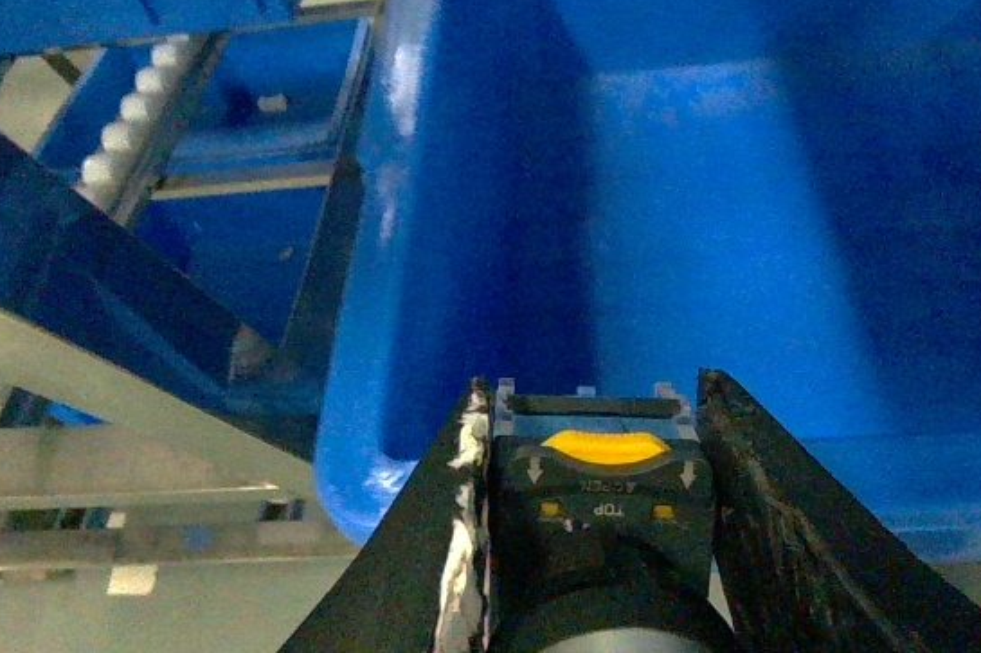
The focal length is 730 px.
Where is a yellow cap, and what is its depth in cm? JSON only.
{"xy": [587, 447], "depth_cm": 8.6}
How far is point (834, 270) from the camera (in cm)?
39.7
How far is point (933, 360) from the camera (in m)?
0.360
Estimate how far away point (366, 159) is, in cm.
25.0
